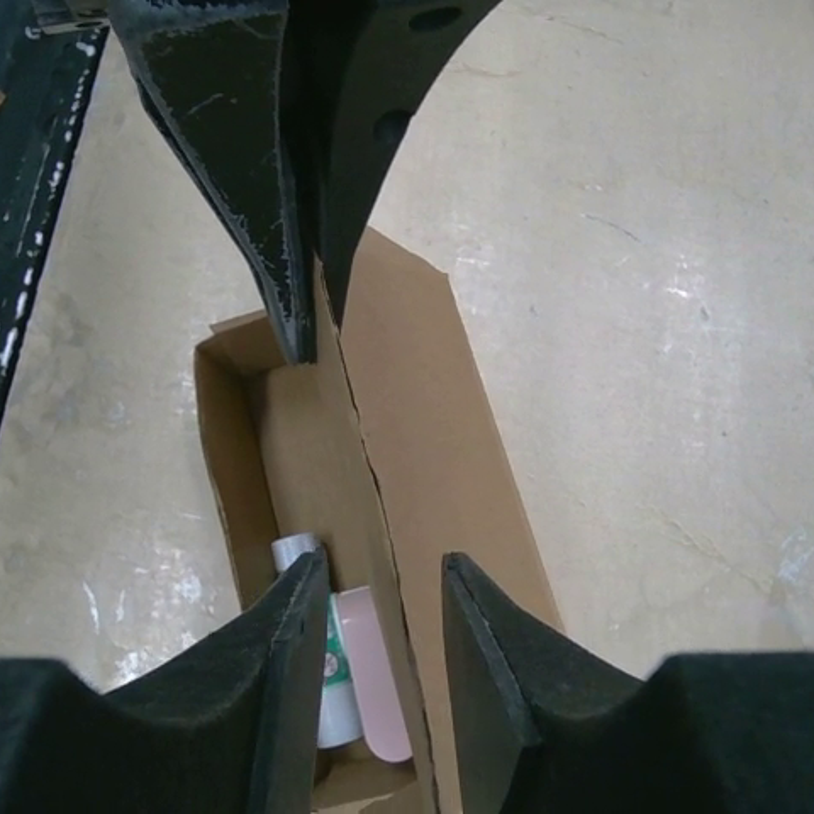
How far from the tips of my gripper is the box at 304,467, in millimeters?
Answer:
178mm.
